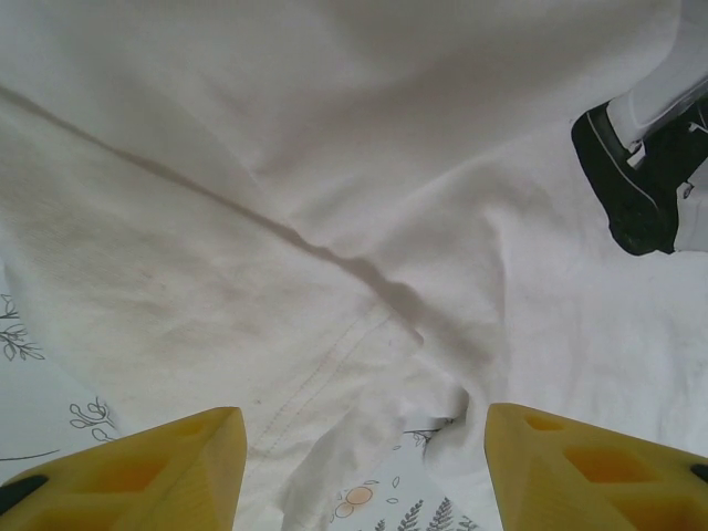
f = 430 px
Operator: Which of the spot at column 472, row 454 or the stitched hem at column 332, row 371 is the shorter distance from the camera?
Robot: The stitched hem at column 332, row 371.
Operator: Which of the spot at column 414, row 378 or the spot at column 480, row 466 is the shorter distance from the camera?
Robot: The spot at column 414, row 378.
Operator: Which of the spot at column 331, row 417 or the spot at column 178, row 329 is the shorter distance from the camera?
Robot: The spot at column 178, row 329.
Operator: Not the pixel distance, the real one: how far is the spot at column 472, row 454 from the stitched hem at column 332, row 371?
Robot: 9.4 cm.
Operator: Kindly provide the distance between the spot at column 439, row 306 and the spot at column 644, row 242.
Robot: 10.1 cm.
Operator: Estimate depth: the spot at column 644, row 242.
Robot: 18.9 cm.
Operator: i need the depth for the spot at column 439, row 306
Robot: 16.8 cm.
